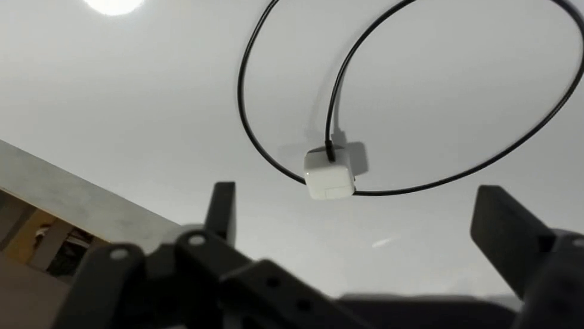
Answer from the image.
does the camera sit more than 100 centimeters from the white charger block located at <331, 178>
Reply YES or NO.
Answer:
NO
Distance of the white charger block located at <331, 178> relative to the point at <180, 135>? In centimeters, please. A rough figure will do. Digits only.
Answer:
16
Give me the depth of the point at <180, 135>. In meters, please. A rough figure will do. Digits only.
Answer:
0.44
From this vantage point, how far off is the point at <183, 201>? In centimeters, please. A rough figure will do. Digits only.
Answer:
51
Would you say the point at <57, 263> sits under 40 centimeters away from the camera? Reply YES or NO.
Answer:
NO
